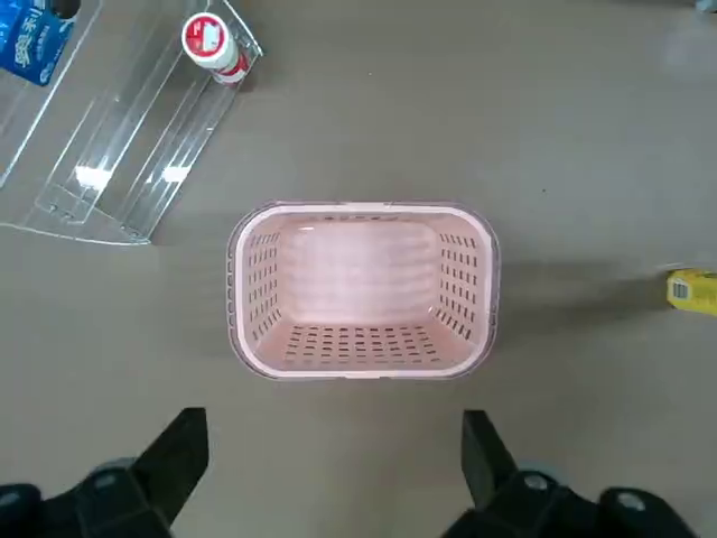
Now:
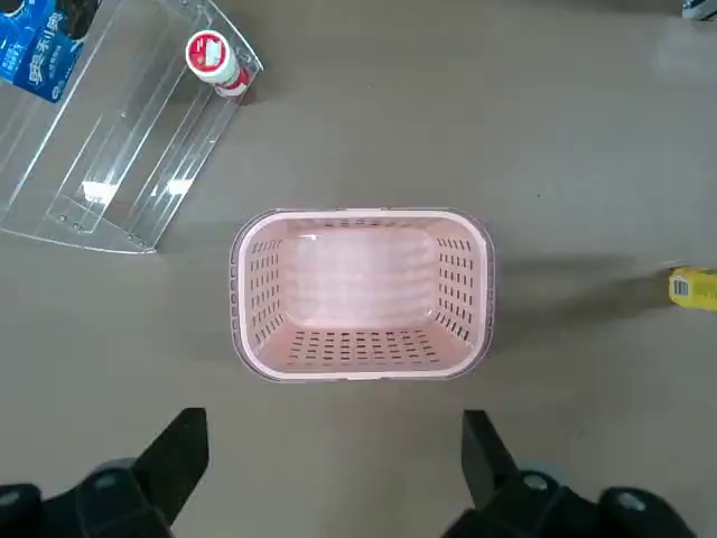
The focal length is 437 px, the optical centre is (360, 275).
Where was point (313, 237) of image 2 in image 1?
[312, 230]
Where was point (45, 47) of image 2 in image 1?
[32, 27]
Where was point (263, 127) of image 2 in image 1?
[262, 115]
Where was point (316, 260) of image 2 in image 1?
[315, 254]
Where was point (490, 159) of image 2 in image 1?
[494, 153]
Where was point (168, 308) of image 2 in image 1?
[163, 301]
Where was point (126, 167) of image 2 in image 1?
[119, 154]
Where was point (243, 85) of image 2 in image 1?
[242, 71]
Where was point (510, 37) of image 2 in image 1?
[518, 27]
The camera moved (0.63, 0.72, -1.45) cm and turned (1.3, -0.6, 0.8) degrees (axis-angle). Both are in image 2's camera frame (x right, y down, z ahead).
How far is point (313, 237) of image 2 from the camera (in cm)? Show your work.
Same point in image 1: (312, 230)
Lens distortion: small
Without the rotation = (312, 230) rotated by (-1.3, 0.6, -0.8) degrees = (316, 241)
Shift in y = 241 - 237 = 4 px, too small to triangulate
Depth ≈ 65.2 cm
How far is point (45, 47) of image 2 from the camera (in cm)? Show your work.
Same point in image 1: (32, 27)
Lens distortion: small
Without the rotation = (32, 27) rotated by (-1.3, 0.6, -0.8) degrees = (40, 46)
Shift in x = 40 - 45 = -5 px, too small to triangulate
Depth ≈ 39.0 cm
